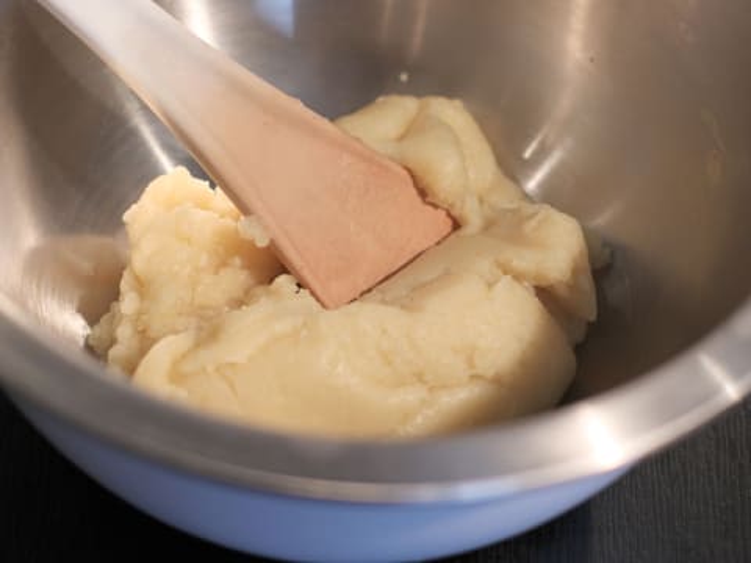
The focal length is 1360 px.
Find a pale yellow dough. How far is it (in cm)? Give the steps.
Pixel: (380, 340)
Edge pixels: (94, 330), (592, 283)
Size in the image = sqrt((592 - 94)^2 + (330 - 283)^2) = 500 px
Actual size: about 15.0 cm
Distance = focal length * actual size / size in the image = 1360 * 15.0 / 500 = 40.8 cm
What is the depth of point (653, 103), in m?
0.452
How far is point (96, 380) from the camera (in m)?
0.307
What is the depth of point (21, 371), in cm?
30.9
